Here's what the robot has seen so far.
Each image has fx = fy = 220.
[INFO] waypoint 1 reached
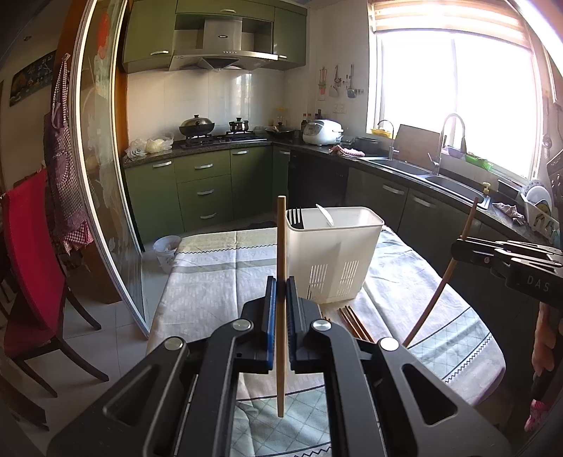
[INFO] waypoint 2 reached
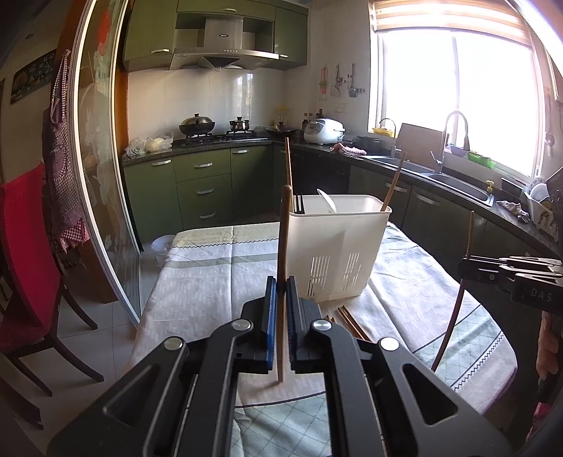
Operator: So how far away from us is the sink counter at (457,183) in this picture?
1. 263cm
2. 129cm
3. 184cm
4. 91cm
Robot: 4
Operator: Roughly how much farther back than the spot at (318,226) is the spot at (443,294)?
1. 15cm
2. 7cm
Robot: 2
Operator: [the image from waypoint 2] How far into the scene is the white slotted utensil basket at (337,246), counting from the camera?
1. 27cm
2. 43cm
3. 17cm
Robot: 1
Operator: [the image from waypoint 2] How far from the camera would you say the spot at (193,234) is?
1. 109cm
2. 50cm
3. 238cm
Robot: 2
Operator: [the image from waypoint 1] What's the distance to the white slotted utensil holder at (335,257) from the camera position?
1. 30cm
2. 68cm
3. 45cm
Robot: 1
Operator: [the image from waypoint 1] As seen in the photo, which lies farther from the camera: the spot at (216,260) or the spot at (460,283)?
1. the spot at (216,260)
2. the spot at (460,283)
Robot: 2
